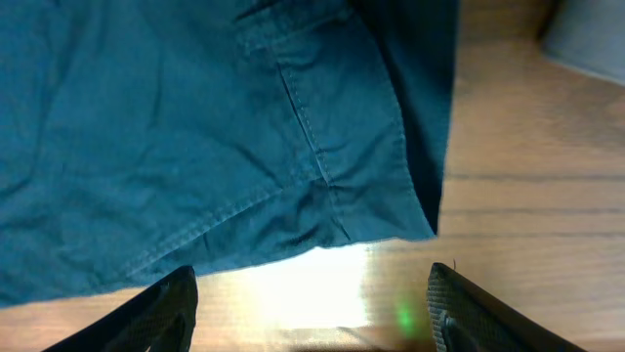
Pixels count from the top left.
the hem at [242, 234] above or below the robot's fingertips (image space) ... above
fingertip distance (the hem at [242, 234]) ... 9.8 cm
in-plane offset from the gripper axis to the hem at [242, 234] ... left: 3.9 cm, down: 3.7 cm
